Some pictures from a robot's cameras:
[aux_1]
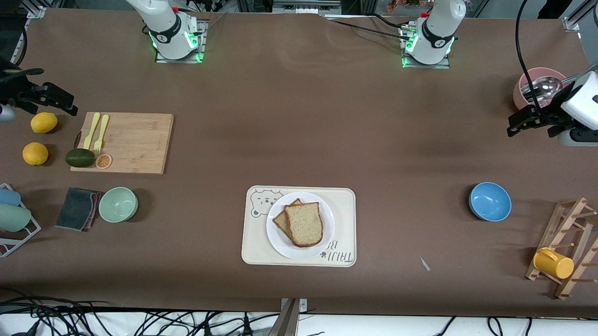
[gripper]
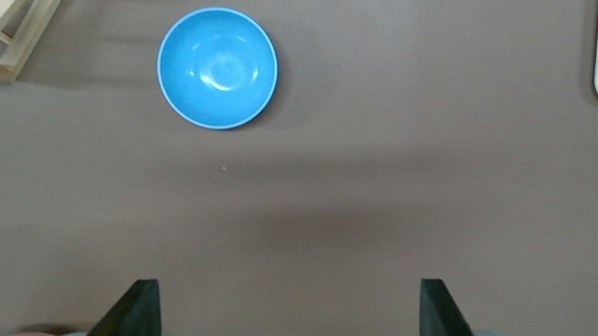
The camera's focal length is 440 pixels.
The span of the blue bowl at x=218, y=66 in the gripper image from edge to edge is 139 millimetres.
